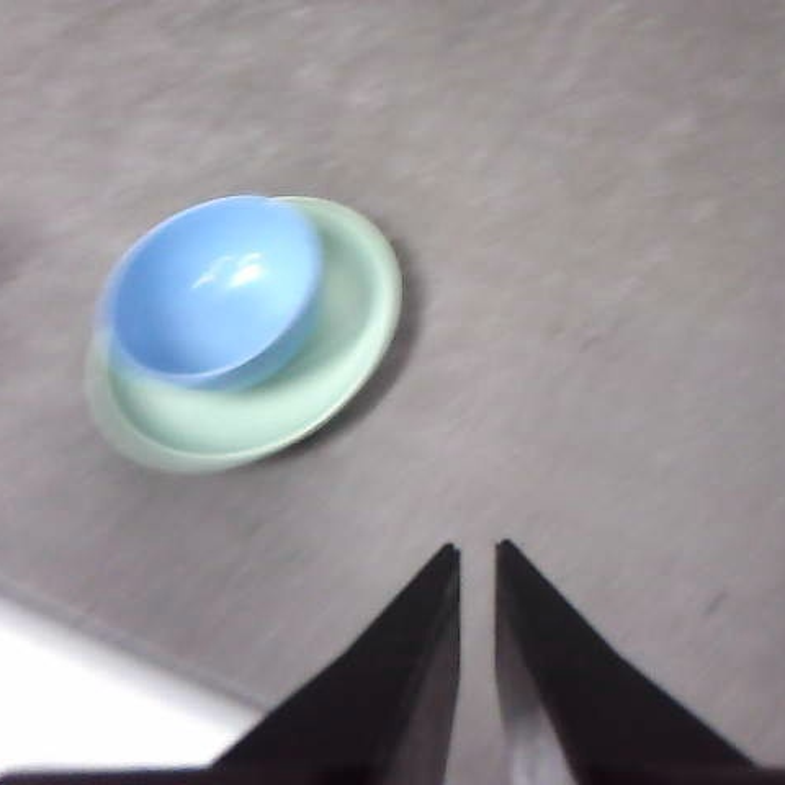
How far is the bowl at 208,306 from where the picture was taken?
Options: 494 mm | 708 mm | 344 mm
494 mm

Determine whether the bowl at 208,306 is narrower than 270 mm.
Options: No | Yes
Yes

